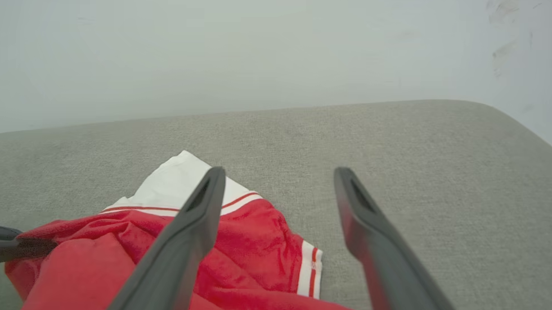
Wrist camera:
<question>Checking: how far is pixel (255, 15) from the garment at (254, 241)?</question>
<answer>Around 45.8 centimeters</answer>
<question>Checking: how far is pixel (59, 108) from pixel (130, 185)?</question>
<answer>Around 50.5 centimeters</answer>
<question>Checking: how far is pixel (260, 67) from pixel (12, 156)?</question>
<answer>Around 45.7 centimeters</answer>
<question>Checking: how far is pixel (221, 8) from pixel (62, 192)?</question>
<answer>Around 41.2 centimeters</answer>
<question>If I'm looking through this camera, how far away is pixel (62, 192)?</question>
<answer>Around 31.7 centimeters</answer>
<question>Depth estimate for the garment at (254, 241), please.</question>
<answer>Around 22.5 centimeters</answer>
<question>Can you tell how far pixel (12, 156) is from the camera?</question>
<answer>Around 40.7 centimeters</answer>
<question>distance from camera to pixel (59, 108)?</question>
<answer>Around 64.7 centimeters</answer>
